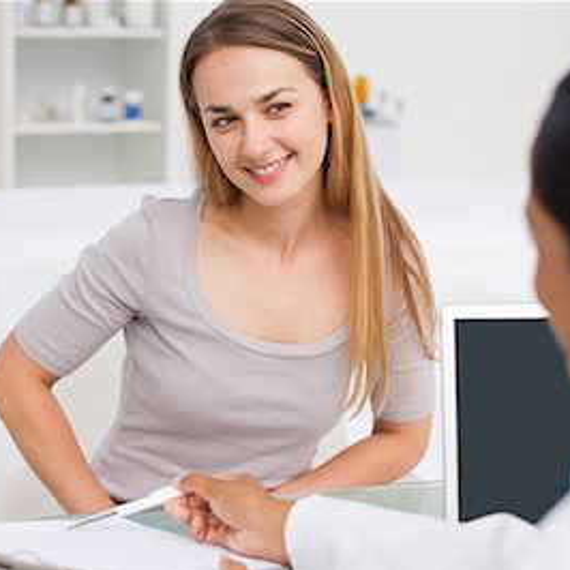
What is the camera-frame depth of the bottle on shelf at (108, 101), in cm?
341.0
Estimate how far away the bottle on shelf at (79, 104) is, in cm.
339.5
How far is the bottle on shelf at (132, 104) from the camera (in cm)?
343.9
